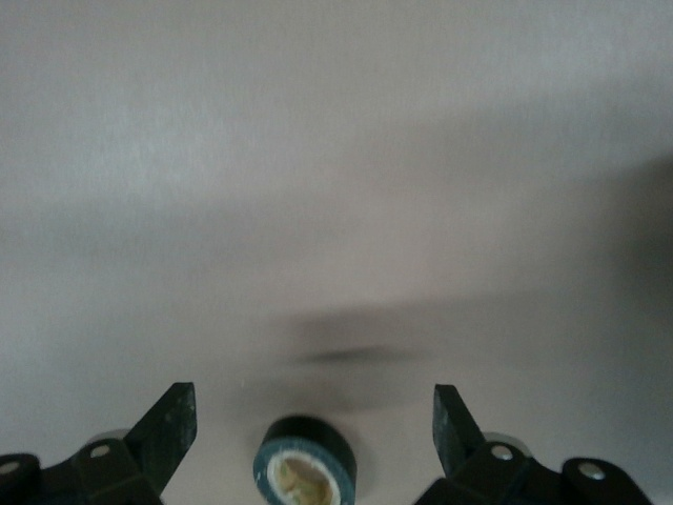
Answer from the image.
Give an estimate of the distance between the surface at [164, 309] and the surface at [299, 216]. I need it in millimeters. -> 83 millimeters
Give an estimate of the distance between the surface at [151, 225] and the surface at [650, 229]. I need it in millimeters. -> 215 millimeters
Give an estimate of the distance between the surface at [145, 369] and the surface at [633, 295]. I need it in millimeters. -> 232 millimeters
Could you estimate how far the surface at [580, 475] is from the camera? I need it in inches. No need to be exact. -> 4 inches
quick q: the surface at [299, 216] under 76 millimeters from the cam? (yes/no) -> No
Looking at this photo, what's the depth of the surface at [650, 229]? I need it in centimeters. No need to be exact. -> 17 centimeters
